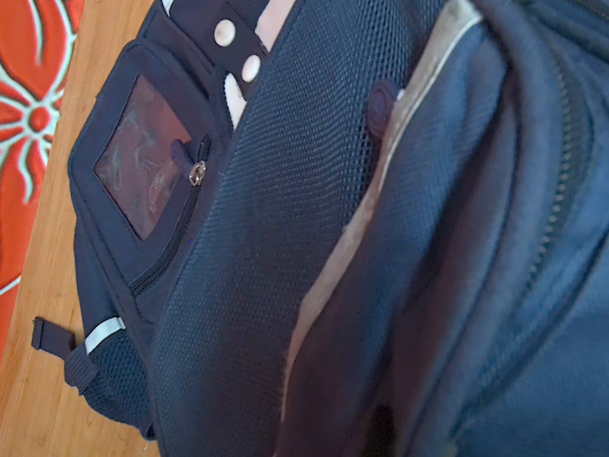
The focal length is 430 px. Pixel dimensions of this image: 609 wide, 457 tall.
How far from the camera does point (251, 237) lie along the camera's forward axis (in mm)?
167

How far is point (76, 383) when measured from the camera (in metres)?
0.396

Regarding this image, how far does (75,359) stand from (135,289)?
0.129 meters

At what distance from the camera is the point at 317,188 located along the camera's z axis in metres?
0.143

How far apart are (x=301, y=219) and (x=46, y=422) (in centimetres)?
42.0

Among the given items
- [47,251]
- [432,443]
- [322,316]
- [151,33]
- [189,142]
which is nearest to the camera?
[432,443]

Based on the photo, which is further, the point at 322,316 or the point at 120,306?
the point at 120,306

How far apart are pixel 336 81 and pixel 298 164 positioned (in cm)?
3.0

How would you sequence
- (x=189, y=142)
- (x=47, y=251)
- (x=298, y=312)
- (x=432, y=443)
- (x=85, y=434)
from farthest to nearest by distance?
(x=47, y=251) > (x=85, y=434) > (x=189, y=142) > (x=298, y=312) > (x=432, y=443)

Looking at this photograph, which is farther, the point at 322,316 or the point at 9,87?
the point at 9,87

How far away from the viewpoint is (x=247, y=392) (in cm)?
17.8

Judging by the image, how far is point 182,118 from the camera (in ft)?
1.033

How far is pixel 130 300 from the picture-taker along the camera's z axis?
1.128 feet

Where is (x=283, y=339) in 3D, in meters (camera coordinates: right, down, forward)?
(-0.005, 0.036, 0.164)

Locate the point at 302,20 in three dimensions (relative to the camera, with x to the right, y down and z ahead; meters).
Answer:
(0.000, -0.063, 0.137)

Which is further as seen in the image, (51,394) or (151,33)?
(51,394)

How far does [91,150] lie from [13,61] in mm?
149

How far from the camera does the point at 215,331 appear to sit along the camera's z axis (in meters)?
0.185

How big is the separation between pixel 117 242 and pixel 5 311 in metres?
0.232

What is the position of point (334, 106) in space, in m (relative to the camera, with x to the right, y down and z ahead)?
(0.010, -0.035, 0.132)

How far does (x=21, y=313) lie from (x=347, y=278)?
1.578 ft

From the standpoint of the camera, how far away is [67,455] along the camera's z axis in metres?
0.445

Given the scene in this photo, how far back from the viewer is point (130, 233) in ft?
1.147
